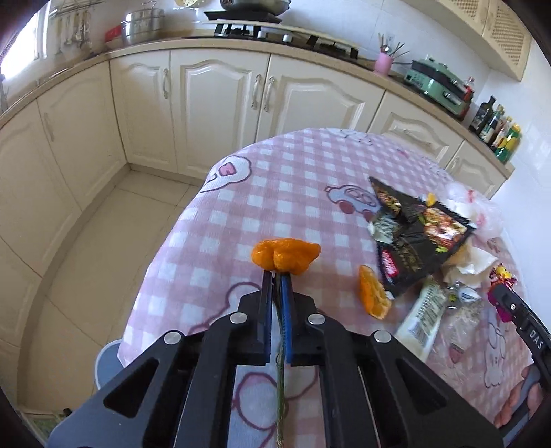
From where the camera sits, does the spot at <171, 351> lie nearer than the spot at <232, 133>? yes
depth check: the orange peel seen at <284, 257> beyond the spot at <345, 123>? no
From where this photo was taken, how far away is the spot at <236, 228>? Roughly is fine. roughly 154 mm
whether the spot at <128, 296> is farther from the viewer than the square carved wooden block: no square carved wooden block in view
